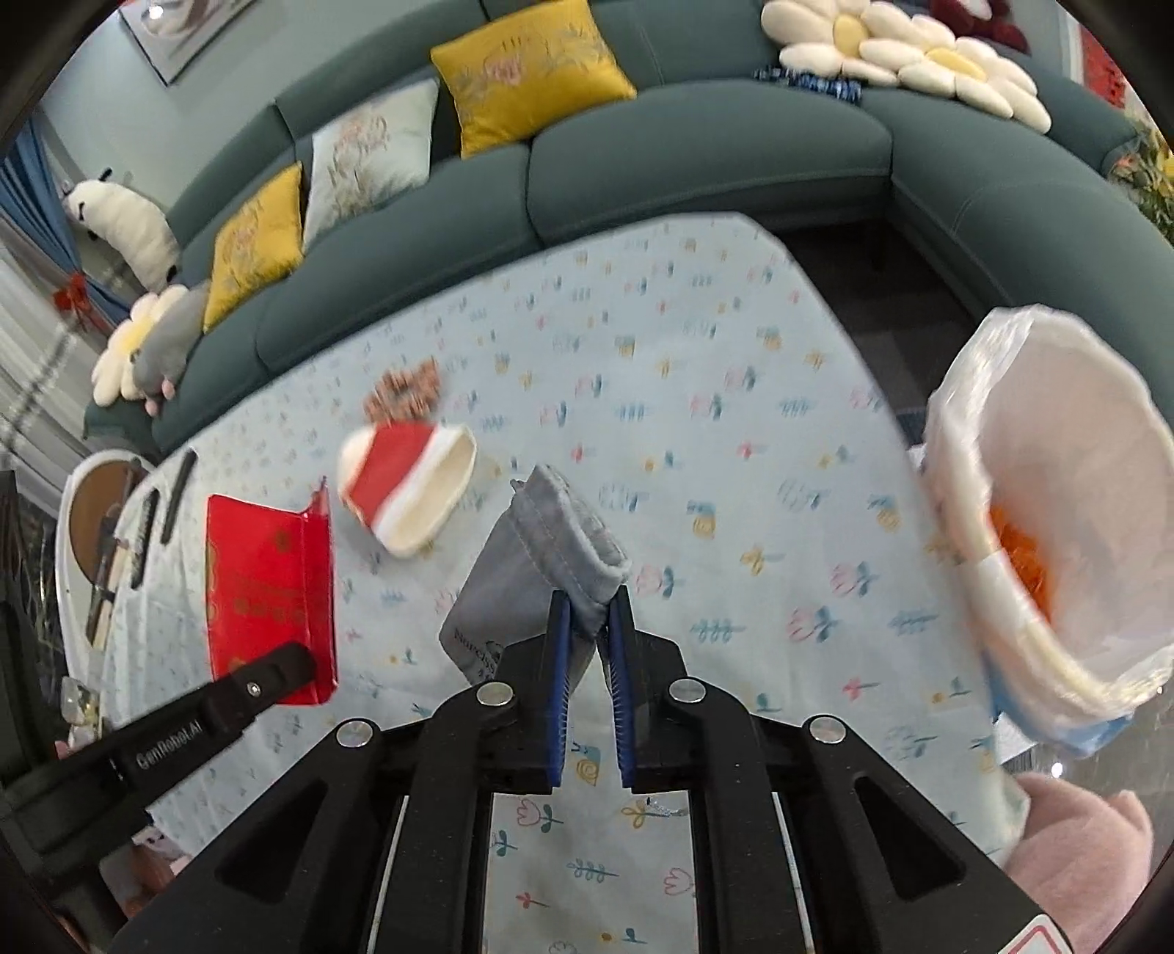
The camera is 22 centimeters above the table.
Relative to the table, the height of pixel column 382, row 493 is 3 centimeters.
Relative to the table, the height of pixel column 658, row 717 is 13 centimeters.
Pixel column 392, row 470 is 3 centimeters above the table.
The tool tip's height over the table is 9 centimeters.
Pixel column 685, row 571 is 0 centimeters above the table.
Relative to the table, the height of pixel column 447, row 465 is 2 centimeters.
